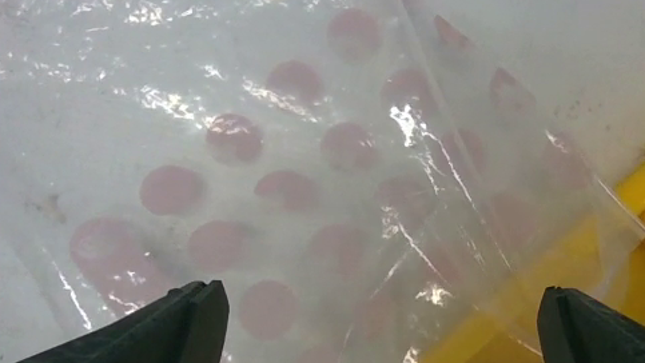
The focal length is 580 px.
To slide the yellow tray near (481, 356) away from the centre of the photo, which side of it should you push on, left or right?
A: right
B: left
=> B
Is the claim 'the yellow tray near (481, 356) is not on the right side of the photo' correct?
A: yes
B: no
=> B
